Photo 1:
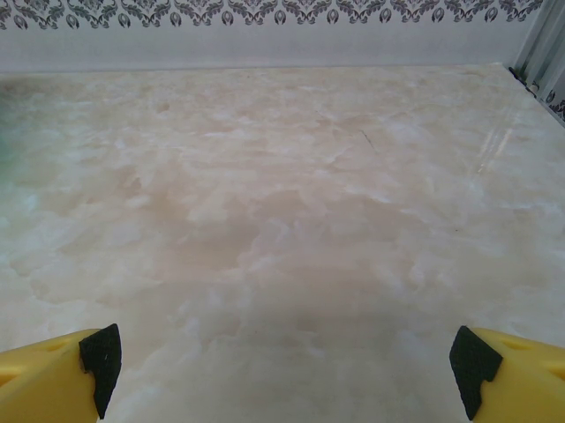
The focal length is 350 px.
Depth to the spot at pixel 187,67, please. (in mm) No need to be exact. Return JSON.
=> {"result_mm": 429}
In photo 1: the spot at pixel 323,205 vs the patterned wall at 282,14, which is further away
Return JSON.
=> {"result": "patterned wall at 282,14"}
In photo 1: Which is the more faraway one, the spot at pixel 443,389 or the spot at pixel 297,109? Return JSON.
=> {"result": "spot at pixel 297,109"}
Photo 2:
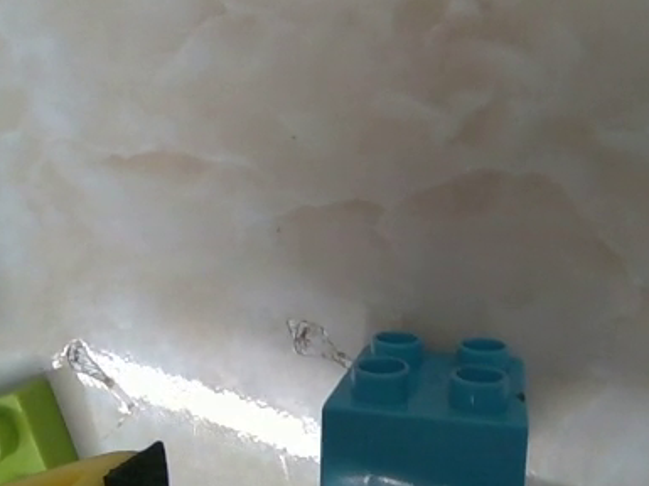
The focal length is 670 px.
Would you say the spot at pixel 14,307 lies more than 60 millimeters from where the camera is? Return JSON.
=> {"result": true}
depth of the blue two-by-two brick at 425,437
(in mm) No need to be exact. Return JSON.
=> {"result_mm": 100}
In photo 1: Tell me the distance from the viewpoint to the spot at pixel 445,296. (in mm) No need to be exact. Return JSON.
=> {"result_mm": 197}
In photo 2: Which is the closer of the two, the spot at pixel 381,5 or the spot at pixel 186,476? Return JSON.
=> {"result": "spot at pixel 381,5"}
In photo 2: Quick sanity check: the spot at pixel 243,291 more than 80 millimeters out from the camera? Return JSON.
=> {"result": true}
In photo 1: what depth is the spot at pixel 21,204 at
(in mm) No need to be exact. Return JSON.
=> {"result_mm": 253}
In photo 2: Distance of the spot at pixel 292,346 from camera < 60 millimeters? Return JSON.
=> {"result": false}
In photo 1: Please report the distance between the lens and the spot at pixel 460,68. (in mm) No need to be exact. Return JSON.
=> {"result_mm": 394}
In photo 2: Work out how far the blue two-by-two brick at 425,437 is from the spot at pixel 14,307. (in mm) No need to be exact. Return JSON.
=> {"result_mm": 99}
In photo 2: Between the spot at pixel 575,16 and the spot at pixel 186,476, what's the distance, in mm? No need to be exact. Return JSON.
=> {"result_mm": 123}
